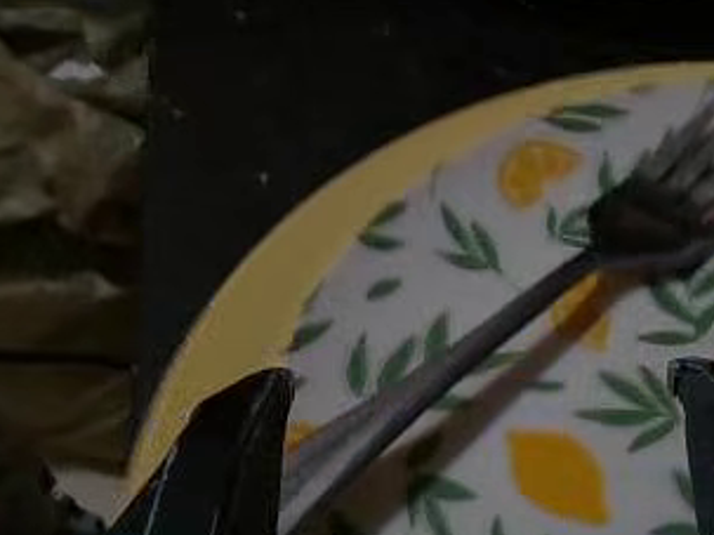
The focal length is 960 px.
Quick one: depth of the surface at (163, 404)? 15.6 cm
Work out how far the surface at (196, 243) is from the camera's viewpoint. 21.9 cm
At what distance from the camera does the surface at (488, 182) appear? 19.8 cm
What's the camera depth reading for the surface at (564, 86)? 21.9 cm
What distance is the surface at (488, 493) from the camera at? 14.5 cm
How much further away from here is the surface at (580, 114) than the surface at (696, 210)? 3.1 cm
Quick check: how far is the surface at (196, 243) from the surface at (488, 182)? 6.8 cm
